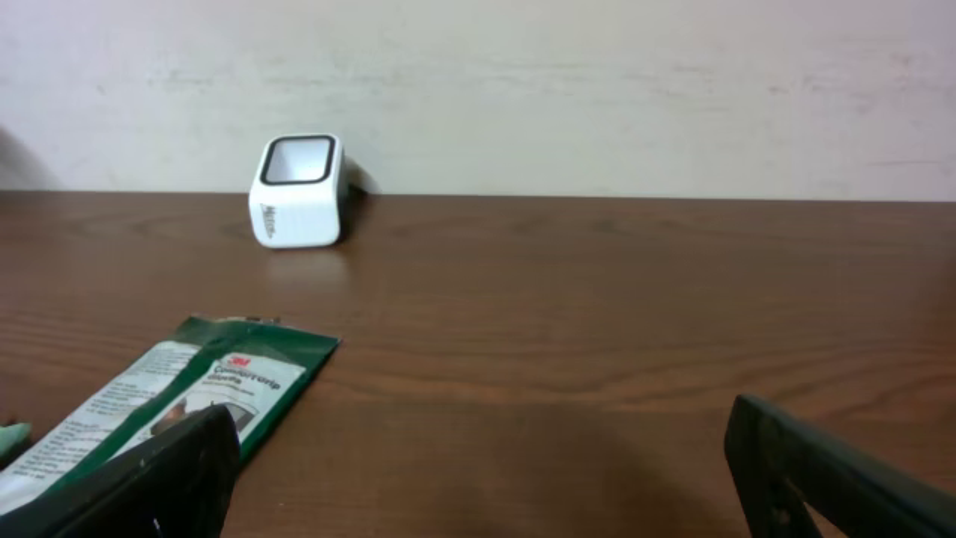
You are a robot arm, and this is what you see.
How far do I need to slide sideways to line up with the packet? left 16 centimeters
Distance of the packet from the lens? about 33 centimeters
